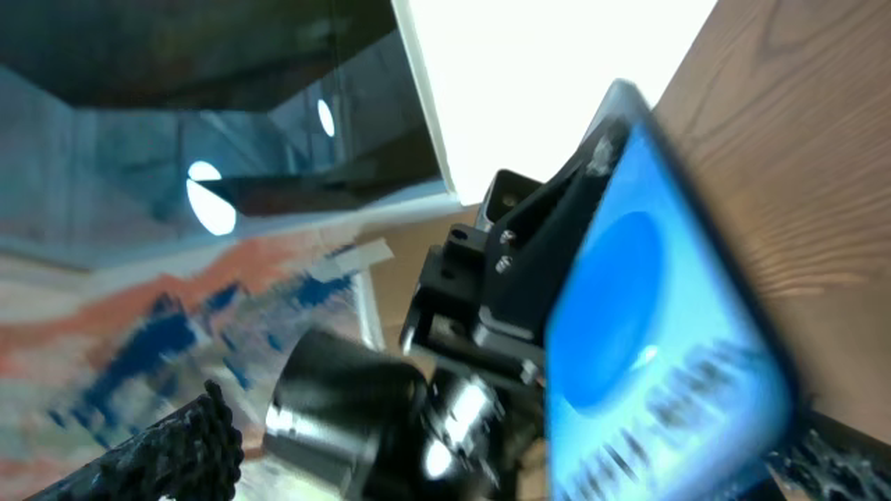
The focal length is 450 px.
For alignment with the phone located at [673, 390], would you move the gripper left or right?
right
